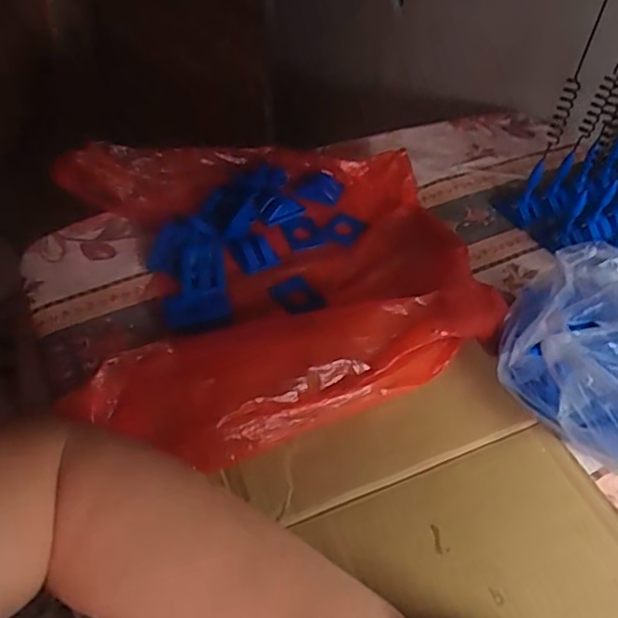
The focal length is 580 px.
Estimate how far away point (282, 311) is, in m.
0.451
